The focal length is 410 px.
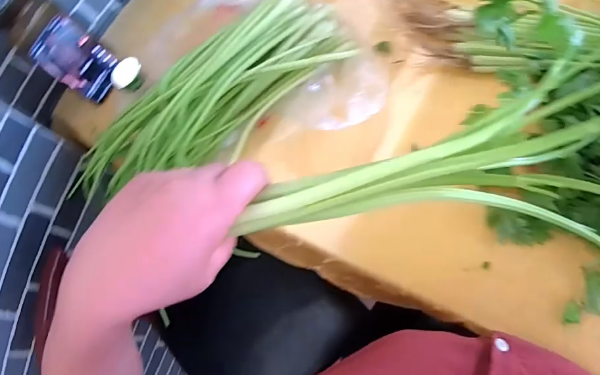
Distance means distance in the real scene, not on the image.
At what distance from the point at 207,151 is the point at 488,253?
12.53 inches

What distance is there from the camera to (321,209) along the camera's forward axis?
231mm

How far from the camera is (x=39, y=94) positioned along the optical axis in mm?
648

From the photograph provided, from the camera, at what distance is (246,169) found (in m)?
0.240

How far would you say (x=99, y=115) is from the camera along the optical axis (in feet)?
1.924

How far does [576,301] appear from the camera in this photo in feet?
0.960

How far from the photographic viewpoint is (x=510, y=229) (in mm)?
335

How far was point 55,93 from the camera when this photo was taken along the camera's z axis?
2.183ft

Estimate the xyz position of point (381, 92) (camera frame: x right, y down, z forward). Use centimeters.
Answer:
(8.5, -10.5, 42.6)

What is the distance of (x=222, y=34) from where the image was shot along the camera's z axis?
430 mm

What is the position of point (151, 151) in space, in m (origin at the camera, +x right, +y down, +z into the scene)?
(-0.167, -0.045, 0.435)

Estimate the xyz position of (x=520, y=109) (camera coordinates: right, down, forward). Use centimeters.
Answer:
(13.1, -5.2, 21.7)

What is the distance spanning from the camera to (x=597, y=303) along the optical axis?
28.3 centimetres
